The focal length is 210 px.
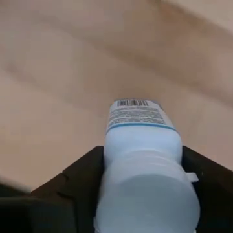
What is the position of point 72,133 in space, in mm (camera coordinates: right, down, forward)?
(-36, 14, 174)

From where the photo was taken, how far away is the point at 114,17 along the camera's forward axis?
0.137 meters

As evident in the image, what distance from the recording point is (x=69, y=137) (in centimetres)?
17.5

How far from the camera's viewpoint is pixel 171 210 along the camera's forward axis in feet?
0.236

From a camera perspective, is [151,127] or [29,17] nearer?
[151,127]

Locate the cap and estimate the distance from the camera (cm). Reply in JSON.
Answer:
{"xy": [147, 197], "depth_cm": 7.1}

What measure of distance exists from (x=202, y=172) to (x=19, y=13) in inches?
5.79

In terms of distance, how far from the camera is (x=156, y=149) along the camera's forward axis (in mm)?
88

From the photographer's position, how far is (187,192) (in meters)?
0.073

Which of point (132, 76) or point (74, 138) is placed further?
point (74, 138)

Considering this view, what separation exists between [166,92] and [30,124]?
112 millimetres

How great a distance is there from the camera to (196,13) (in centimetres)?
13.3

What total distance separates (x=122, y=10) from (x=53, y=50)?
0.055 meters

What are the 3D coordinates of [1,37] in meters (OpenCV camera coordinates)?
(-0.080, -0.055, 0.149)

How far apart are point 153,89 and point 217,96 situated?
4.8cm

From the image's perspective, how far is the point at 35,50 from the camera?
0.493 feet

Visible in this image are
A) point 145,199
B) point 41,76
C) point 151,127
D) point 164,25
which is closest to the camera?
point 145,199

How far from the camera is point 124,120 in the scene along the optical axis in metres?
0.101
